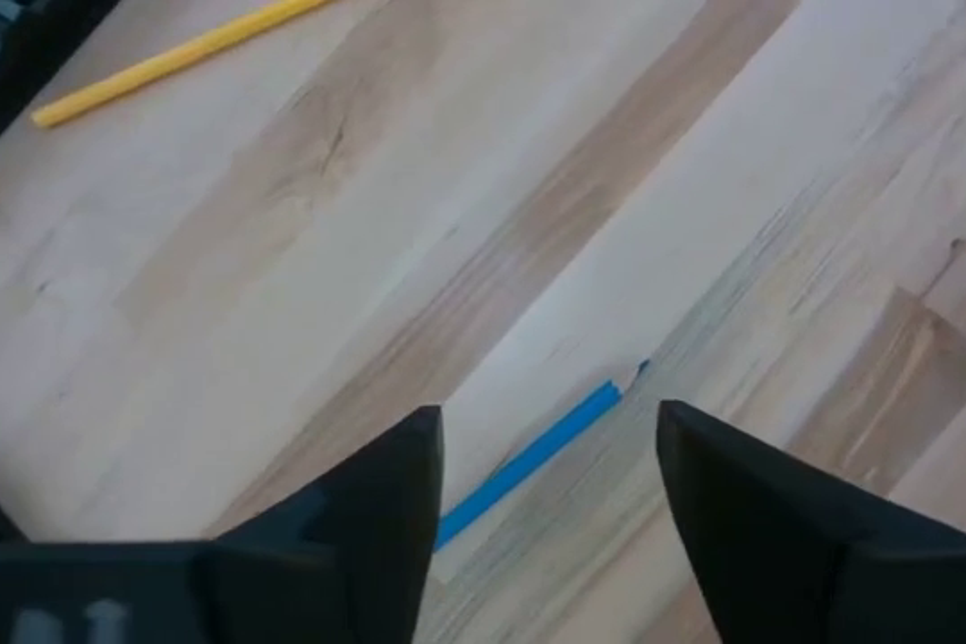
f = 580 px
the light blue pencil at pixel (605, 396) left or right of hand	right
the yellow pencil at pixel (244, 27) left or right of hand	left
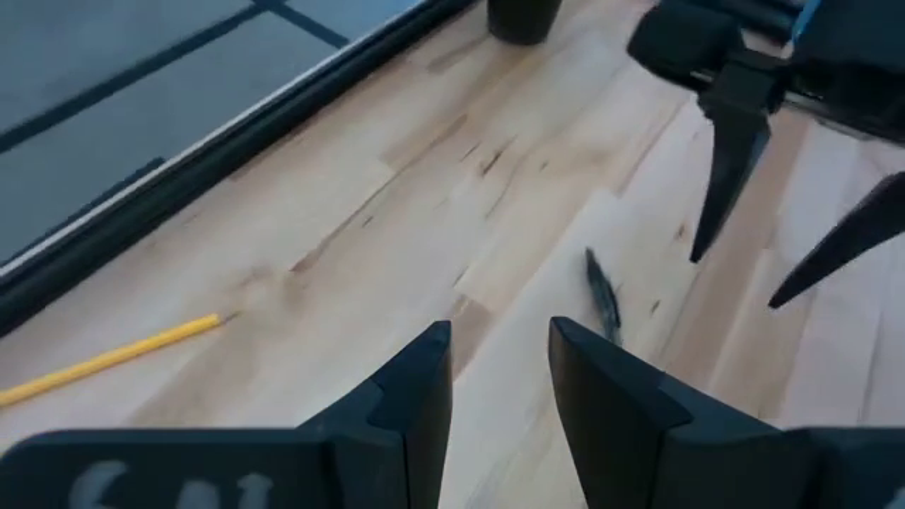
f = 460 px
the yellow pencil at pixel (171, 337) left or right of hand	left
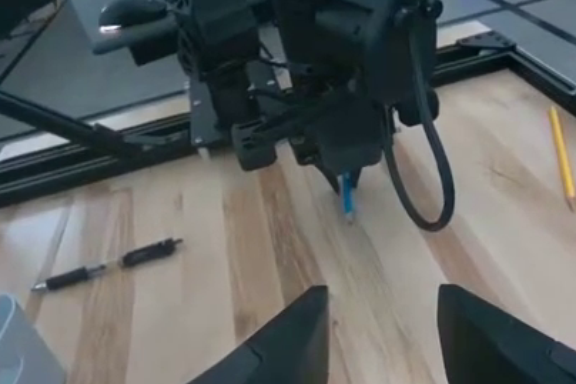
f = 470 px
the black rubber grip at pixel (76, 276) left or right of hand	left
